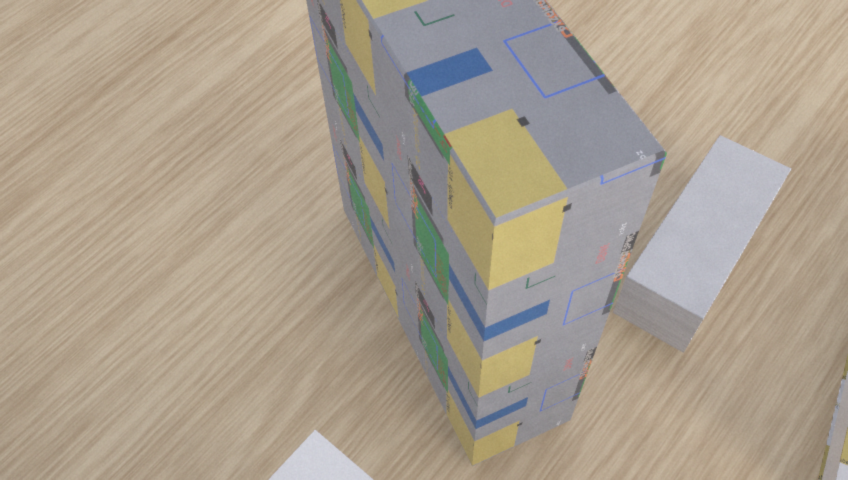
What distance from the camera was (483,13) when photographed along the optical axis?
0.257 metres

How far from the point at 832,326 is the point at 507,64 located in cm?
27.5

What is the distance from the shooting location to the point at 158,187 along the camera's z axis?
0.482 metres

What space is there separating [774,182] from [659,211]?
6.3cm

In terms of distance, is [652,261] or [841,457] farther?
[652,261]

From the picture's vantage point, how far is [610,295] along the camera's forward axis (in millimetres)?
294

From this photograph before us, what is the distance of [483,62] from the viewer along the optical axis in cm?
24.6

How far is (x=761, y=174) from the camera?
1.414 ft

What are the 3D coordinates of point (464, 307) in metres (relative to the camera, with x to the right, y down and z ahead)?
(0.014, 0.023, 0.284)

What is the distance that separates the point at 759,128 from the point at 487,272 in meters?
0.321

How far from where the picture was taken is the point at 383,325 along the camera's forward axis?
43.2 cm

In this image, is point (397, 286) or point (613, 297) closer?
point (613, 297)

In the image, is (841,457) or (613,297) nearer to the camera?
(613,297)

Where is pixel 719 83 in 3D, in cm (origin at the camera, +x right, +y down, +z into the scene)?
(18.1, -9.6, 51.5)

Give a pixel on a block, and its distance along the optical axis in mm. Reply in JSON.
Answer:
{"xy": [699, 242], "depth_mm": 410}

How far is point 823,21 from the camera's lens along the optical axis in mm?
542

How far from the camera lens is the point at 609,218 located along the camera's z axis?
0.244 meters

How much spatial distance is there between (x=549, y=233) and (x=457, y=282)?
5.3 cm
